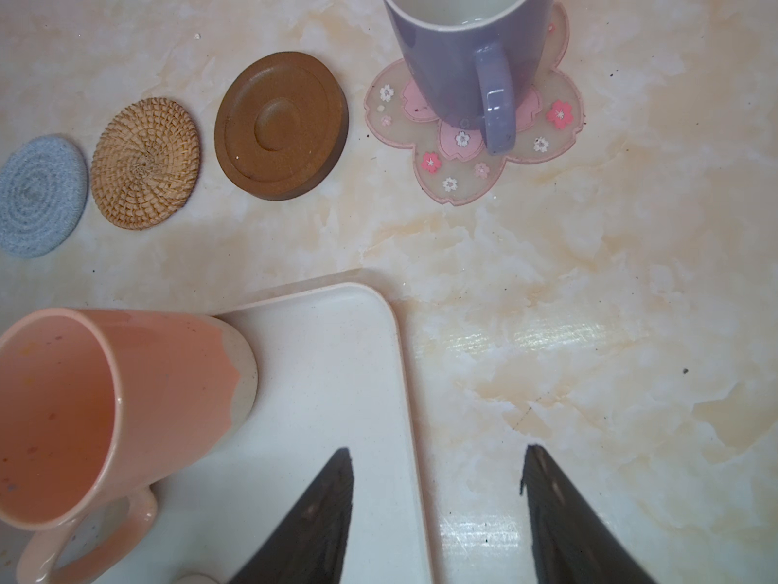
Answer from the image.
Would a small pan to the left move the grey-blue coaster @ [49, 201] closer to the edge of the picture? no
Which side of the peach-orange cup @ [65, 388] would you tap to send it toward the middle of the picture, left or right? left
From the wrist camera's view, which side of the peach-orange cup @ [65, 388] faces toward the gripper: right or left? right
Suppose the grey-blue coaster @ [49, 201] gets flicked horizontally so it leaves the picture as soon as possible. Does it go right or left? left
